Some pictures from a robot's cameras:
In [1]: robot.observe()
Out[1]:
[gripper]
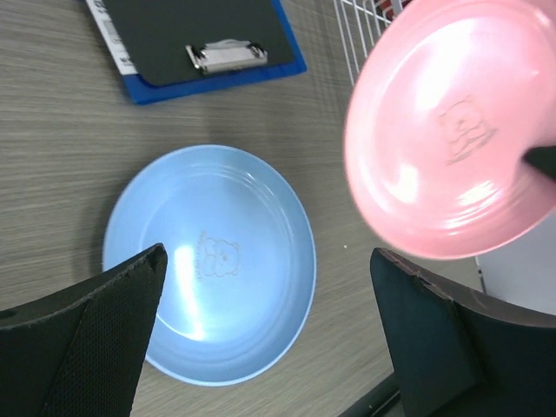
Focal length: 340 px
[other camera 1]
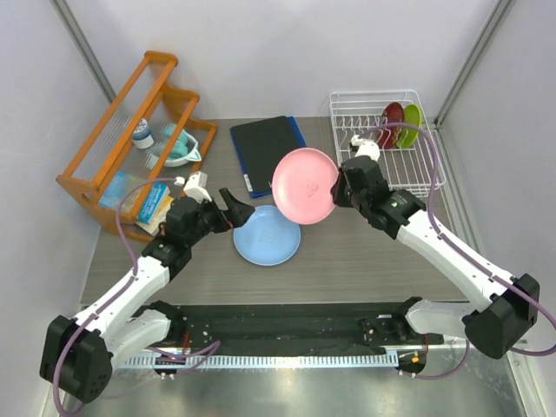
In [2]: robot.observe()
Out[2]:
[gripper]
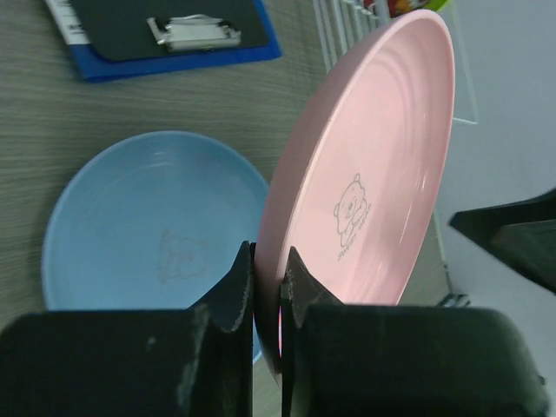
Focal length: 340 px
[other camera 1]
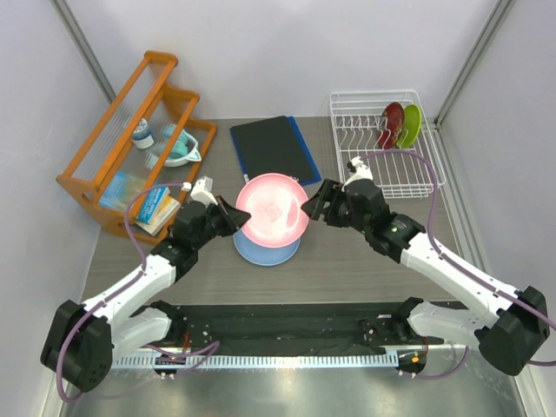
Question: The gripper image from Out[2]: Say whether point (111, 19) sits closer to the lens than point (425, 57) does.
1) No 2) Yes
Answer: 1) No

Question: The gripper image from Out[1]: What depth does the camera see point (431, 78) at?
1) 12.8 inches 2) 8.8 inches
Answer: 2) 8.8 inches

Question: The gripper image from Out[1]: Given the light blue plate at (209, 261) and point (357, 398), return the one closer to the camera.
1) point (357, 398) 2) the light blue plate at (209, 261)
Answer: 2) the light blue plate at (209, 261)

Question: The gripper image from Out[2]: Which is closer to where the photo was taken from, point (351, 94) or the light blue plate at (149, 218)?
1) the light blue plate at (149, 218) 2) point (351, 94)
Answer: 2) point (351, 94)

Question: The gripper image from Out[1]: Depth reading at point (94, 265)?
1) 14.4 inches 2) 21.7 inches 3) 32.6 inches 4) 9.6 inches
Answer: 4) 9.6 inches

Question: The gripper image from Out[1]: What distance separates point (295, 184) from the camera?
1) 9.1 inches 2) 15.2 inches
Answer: 2) 15.2 inches

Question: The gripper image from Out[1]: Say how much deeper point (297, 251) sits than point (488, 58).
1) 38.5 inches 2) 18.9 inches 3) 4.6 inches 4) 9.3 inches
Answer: 3) 4.6 inches

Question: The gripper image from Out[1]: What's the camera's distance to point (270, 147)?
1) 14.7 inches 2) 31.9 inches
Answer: 1) 14.7 inches

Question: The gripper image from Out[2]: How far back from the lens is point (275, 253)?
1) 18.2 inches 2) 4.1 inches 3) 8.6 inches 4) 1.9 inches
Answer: 2) 4.1 inches

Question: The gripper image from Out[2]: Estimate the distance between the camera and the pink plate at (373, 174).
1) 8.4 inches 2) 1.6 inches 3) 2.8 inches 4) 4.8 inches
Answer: 1) 8.4 inches

